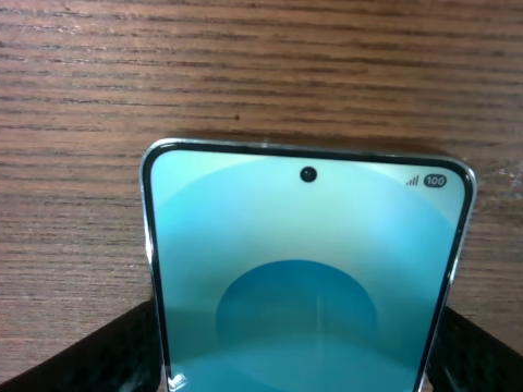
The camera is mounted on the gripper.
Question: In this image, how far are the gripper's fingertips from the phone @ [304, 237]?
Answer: Roughly 31 mm

